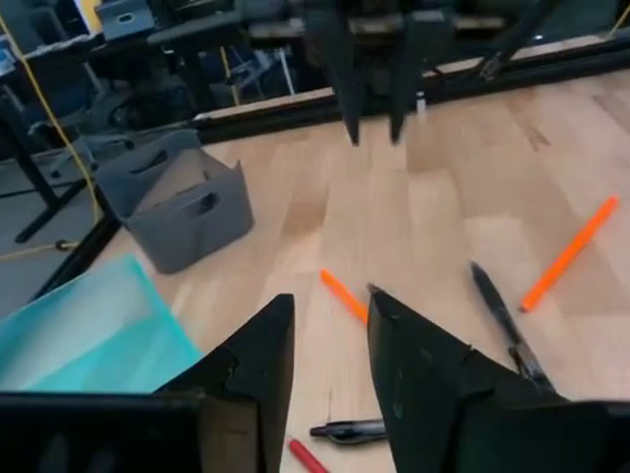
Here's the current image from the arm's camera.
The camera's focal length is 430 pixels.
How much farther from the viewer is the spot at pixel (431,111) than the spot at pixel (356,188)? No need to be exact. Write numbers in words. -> thirteen centimetres
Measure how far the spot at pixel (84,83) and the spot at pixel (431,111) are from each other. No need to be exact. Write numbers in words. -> three hundred sixty-four centimetres
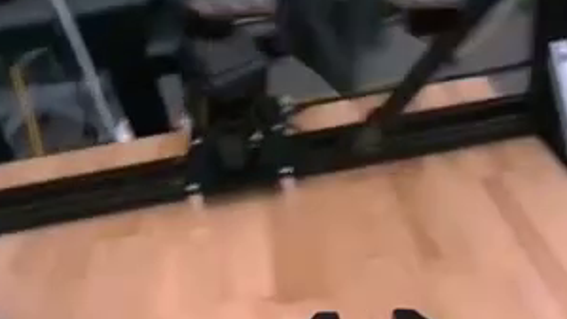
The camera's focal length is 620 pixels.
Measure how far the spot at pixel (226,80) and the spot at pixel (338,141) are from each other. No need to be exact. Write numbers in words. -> sixteen centimetres
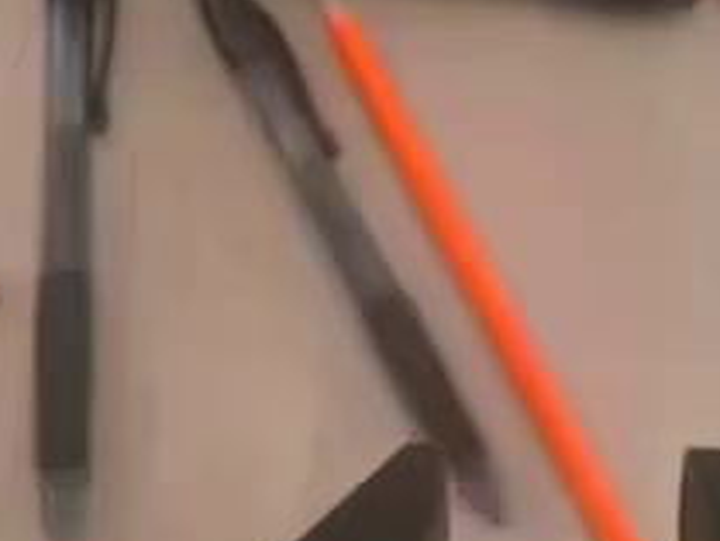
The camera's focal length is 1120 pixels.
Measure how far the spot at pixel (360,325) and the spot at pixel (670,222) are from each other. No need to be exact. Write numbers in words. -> eight centimetres
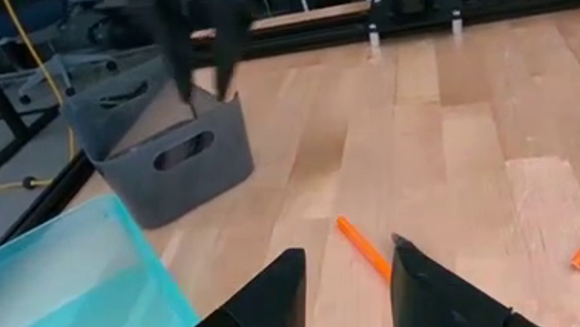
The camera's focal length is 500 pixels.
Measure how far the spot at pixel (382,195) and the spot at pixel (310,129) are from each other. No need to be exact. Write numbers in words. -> fifteen centimetres
